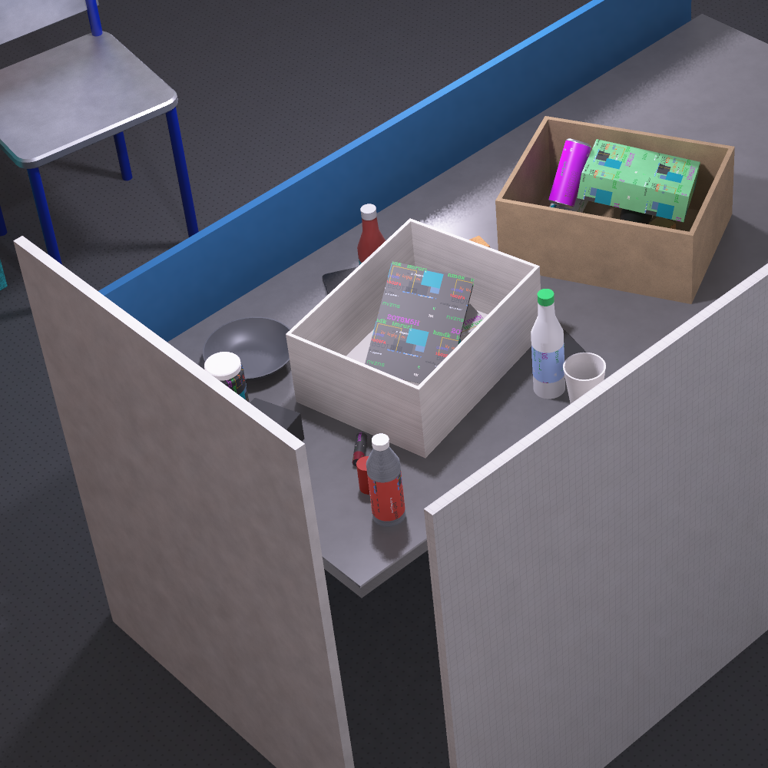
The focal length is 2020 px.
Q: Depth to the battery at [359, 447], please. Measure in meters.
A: Its depth is about 3.71 meters.
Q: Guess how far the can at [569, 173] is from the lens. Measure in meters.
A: Roughly 4.06 meters from the viewpoint.
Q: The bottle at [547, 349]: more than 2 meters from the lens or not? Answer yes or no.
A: yes
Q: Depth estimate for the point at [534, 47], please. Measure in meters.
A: The point at [534, 47] sits about 4.43 meters away.
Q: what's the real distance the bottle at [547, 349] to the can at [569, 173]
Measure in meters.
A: That's roughly 0.51 meters.
